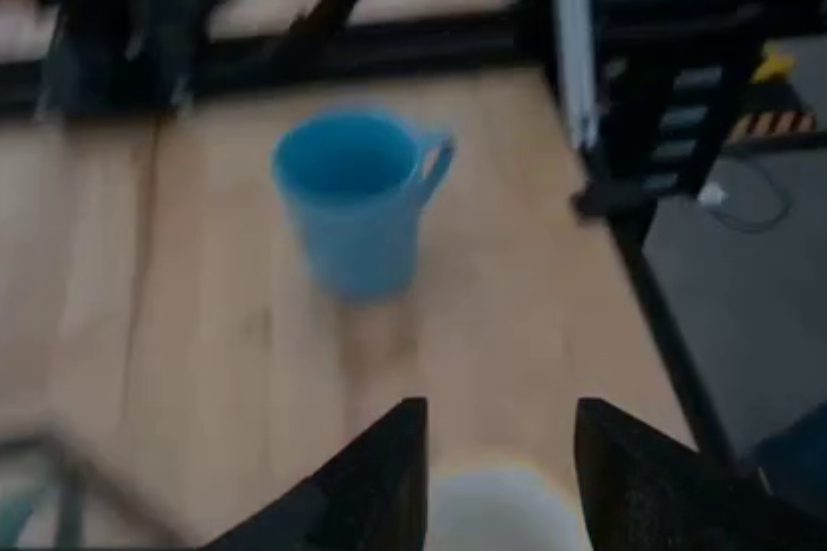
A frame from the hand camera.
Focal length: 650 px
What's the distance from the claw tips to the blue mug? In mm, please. 338
